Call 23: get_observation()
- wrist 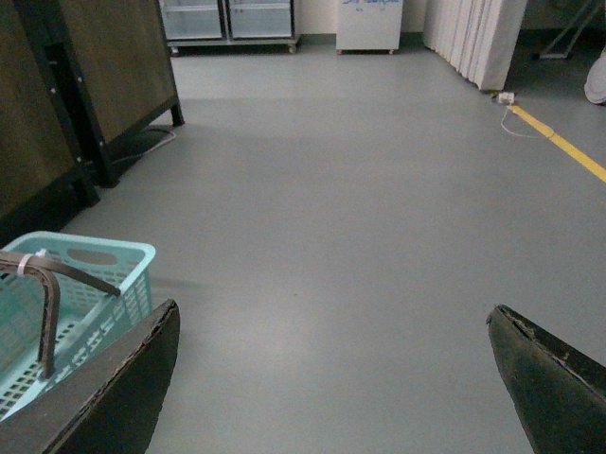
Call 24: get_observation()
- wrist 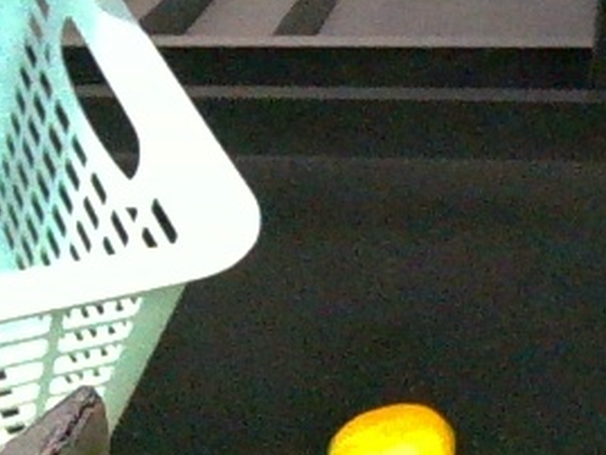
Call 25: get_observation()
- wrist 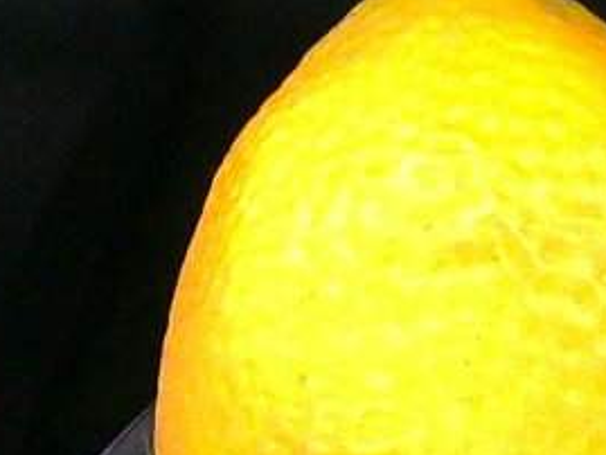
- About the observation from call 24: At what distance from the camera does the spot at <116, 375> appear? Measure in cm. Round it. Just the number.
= 35
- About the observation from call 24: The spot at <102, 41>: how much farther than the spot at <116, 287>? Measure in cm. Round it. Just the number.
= 12
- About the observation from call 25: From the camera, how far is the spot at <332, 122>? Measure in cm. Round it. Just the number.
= 7
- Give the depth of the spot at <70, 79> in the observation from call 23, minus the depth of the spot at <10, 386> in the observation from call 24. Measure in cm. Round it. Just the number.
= 77
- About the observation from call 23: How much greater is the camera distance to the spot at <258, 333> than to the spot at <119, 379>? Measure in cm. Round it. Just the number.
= 73
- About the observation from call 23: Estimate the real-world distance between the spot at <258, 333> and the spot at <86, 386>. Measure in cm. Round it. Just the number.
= 76
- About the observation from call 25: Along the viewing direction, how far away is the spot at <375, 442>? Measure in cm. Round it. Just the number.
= 6
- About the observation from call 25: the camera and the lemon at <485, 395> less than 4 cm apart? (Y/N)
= N
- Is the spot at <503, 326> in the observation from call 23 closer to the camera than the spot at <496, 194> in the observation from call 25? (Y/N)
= N
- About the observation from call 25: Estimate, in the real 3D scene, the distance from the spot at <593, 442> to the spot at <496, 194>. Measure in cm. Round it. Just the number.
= 2
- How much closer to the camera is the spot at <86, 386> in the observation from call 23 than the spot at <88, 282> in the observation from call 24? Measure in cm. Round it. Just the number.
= 22
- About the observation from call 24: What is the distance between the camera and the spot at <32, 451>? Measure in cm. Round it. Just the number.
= 9
